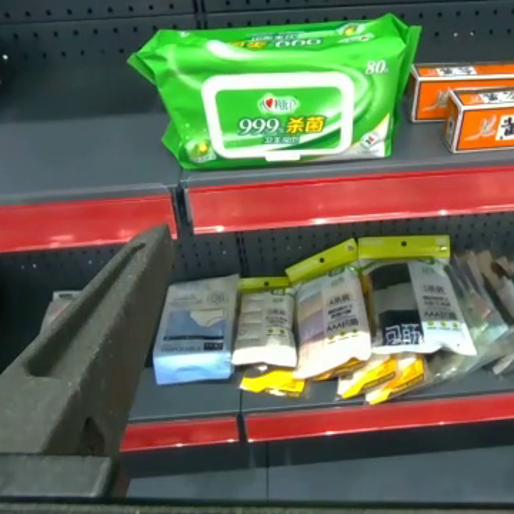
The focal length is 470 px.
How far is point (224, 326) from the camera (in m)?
0.745
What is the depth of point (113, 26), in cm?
57.7
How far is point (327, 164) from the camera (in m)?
0.401
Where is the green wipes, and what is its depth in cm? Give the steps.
Location: (273, 90)
Opposite edges: (163, 101), (402, 85)
Span in pixels = sqrt((402 - 163)**2 + (101 - 85)**2) = 240 px
True span ~ 18.4 cm
Distance = focal length * true span / span in pixels = 470 * 18.4 / 240 = 36.0 cm
